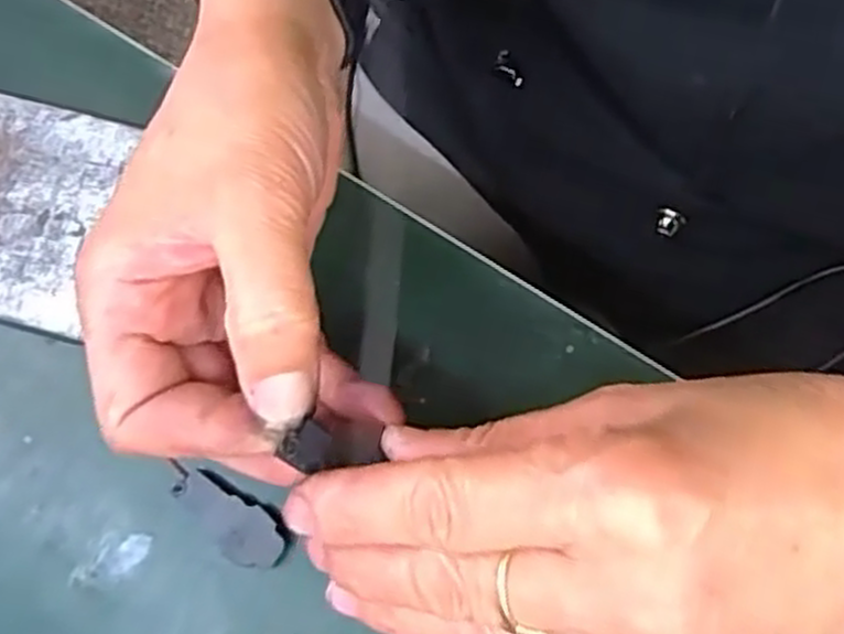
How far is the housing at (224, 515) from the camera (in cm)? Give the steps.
Edges: (173, 485), (288, 553)
Physical size ≈ 4.2 cm
Size in pixels = √((288 - 173)² + (553 - 485)²) = 134 px
Focal length ≈ 850 px
Distance from the camera = focal length × physical size / size in pixels = 850 × 4.2 / 134 = 26.6 cm
